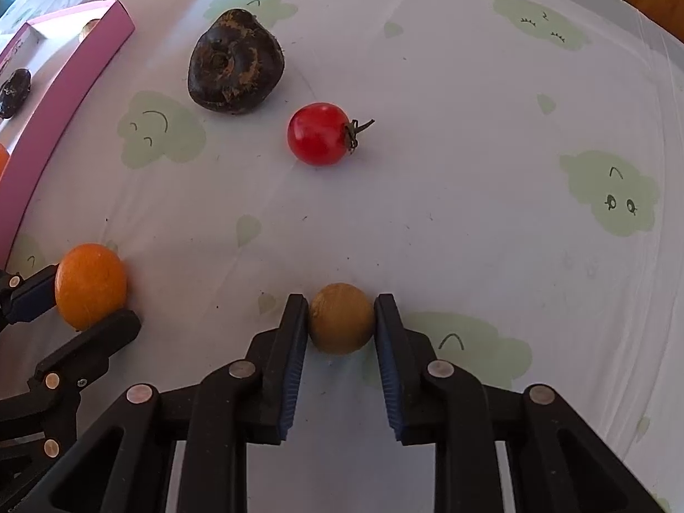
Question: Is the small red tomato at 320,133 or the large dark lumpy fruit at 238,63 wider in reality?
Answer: The large dark lumpy fruit.

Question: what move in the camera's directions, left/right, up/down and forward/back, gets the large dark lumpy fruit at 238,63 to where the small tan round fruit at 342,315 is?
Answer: Right by 45 millimeters, down by 98 millimeters, back by 28 millimeters.

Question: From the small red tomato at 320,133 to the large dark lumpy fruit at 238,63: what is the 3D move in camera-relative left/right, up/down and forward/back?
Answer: Left by 37 millimeters, up by 35 millimeters, forward by 8 millimeters.

